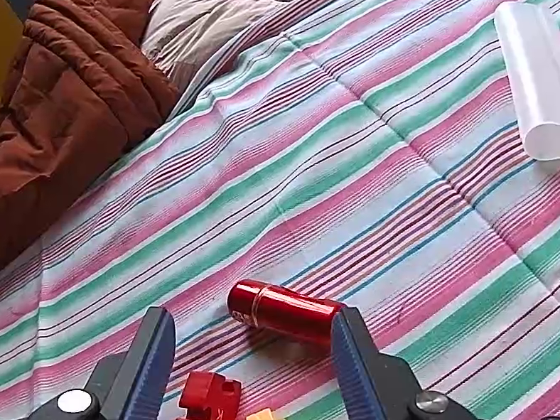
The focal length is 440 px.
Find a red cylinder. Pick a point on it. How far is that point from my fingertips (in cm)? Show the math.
Where the fingertips would meet: pixel (255, 321), depth ~ 12.9 cm
Red cylinder: pixel (255, 303), depth ~ 23.1 cm
Ahead = object depth - fingertip depth = 23.1 - 12.9 = 10.2 cm
Right of the fingertips ~ 0.1 cm
Down from the fingertips ~ 1.9 cm
Straight-line distance = sqrt(ahead**2 + right**2 + down**2) = sqrt(10.2**2 + 0.1**2 + 1.9**2) = 10.4 cm
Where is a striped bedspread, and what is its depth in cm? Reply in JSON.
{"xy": [354, 162], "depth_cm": 29.5}
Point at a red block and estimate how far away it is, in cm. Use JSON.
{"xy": [212, 399], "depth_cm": 20.1}
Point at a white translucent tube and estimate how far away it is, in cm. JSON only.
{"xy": [551, 101], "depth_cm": 21.0}
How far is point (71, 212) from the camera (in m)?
0.43
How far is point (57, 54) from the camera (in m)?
0.47
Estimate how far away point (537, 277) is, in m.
0.18
